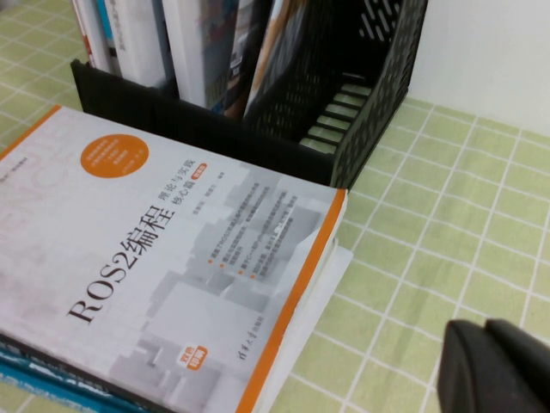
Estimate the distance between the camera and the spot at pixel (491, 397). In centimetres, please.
8.0
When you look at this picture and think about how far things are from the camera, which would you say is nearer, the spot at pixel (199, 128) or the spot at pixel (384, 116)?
spot at pixel (199, 128)
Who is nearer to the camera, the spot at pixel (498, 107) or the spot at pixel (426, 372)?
spot at pixel (426, 372)
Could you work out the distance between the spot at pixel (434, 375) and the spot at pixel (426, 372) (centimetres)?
0.5
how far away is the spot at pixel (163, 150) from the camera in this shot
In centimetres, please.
39.2
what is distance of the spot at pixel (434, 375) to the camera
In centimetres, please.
35.5
